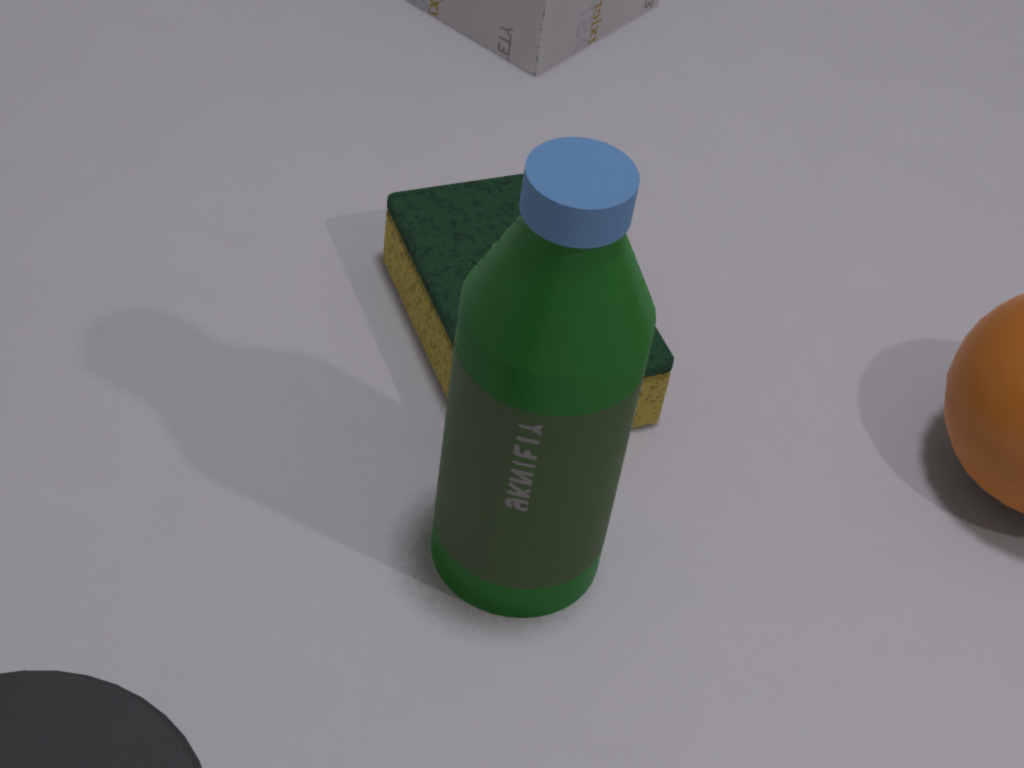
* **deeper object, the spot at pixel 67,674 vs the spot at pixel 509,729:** the spot at pixel 509,729
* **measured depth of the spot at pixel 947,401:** 22 inches
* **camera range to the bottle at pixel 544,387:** 17 inches
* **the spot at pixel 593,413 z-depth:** 18 inches
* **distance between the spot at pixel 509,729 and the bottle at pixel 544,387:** 4 inches
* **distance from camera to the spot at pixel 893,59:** 30 inches
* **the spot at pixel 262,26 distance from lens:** 29 inches
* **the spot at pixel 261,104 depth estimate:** 27 inches
